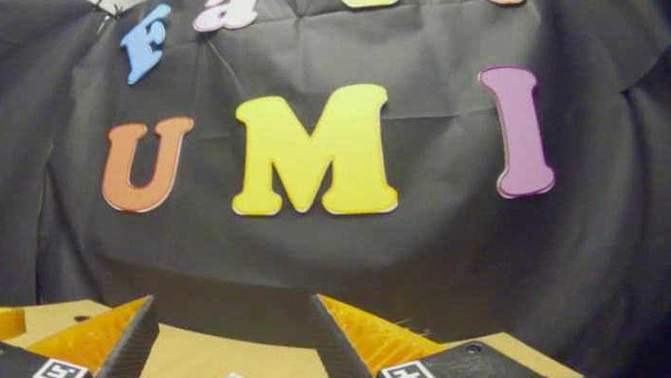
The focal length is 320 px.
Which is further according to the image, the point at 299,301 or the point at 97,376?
the point at 299,301

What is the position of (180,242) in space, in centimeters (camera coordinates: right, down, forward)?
(-36.7, 15.5, 66.8)

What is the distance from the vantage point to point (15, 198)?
65.6 centimetres

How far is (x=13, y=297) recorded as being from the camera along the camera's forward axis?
552 mm

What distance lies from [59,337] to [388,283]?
566 millimetres

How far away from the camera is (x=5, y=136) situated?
0.626 metres

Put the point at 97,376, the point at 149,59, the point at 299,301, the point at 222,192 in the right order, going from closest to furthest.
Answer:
the point at 97,376 → the point at 299,301 → the point at 222,192 → the point at 149,59

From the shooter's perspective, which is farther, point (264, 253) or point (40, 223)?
point (40, 223)

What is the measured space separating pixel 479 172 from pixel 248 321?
0.591m

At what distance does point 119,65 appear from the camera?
3.208ft

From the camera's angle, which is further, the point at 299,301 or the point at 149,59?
the point at 149,59

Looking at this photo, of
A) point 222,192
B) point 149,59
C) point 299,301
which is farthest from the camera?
point 149,59

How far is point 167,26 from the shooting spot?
98.3cm

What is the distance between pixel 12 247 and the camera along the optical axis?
23.86 inches

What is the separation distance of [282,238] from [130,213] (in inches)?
18.78

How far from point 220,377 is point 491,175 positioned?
2.157 ft

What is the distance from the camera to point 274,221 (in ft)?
2.132

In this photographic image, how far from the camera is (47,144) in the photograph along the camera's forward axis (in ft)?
2.706

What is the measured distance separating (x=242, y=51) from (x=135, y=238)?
28.48 inches

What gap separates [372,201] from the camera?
0.620 m

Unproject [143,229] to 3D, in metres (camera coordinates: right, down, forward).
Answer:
(-0.504, 0.137, 0.700)

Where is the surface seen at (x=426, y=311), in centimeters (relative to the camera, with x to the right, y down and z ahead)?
(20.1, 27.4, 56.0)

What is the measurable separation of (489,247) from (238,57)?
897mm
